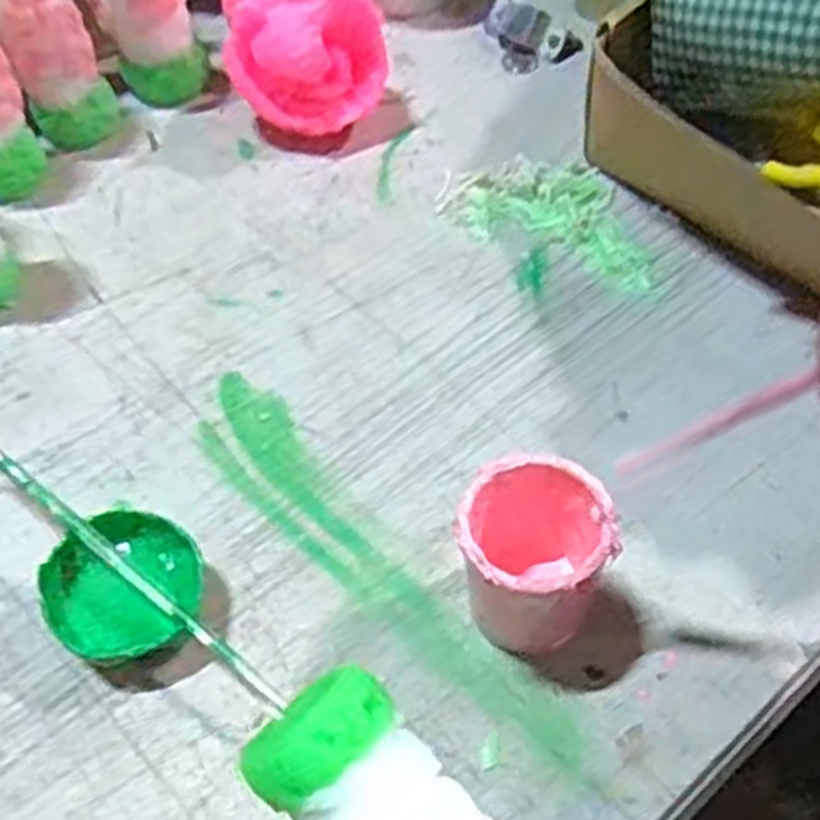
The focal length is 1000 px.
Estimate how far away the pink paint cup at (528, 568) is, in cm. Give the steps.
Endpoints: (537, 453), (537, 656)
True span ≈ 7.1 cm
Span in the image = 656 − 453 = 203 px
Depth = focal length × true span / span in the image = 1000 × 7.1 / 203 = 35.0 cm
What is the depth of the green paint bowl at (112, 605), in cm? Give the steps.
Endpoints: (37, 587), (206, 588)
True span ≈ 6.1 cm
Span in the image = √((206 − 37)² + (588 − 587)²) = 169 px
Depth = focal length × true span / span in the image = 1000 × 6.1 / 169 = 36.1 cm
